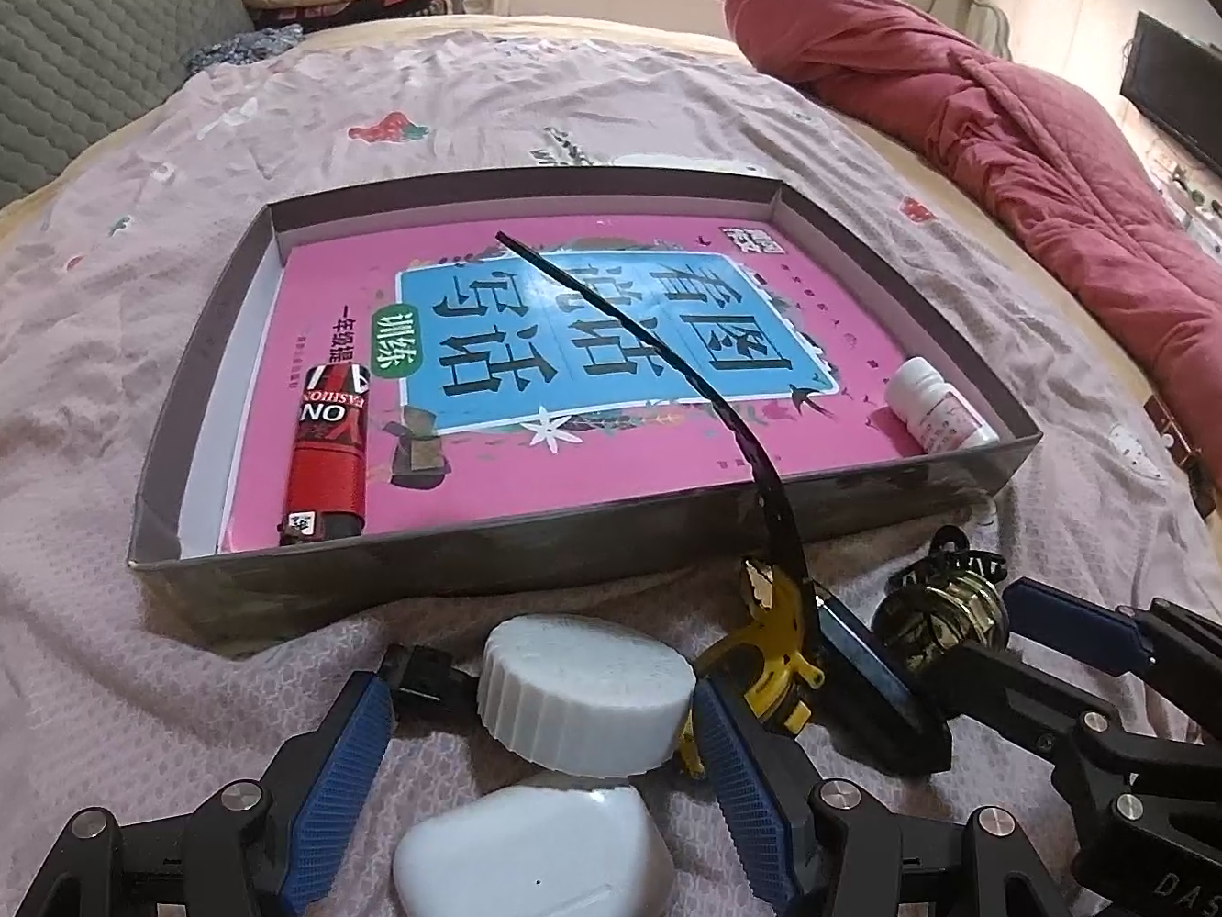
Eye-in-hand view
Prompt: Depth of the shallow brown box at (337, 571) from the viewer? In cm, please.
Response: 12.5

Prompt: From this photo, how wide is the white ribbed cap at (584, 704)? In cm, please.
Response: 4.6

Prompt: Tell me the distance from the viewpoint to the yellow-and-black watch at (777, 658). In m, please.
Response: 0.125

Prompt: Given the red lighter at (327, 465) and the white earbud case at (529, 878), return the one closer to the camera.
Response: white earbud case

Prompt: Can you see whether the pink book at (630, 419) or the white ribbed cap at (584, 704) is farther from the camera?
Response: pink book

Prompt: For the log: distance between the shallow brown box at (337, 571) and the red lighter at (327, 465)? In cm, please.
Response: 4.3

